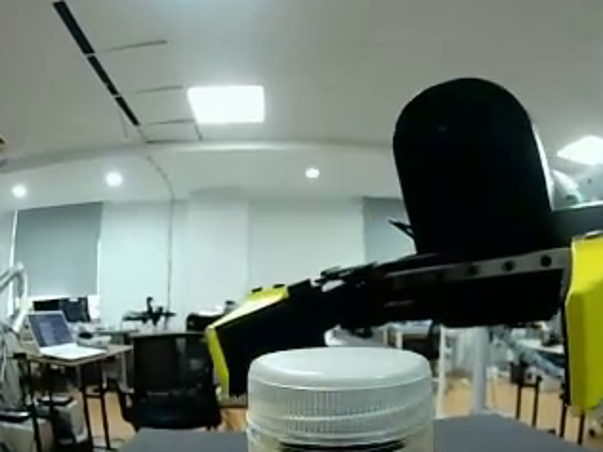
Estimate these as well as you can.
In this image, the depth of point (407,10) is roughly 182.4 cm.
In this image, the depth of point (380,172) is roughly 380.8 cm.
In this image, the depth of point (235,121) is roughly 294.9 cm.
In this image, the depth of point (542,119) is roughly 277.5 cm.
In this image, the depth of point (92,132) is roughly 288.1 cm.
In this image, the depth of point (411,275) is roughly 18.2 cm.
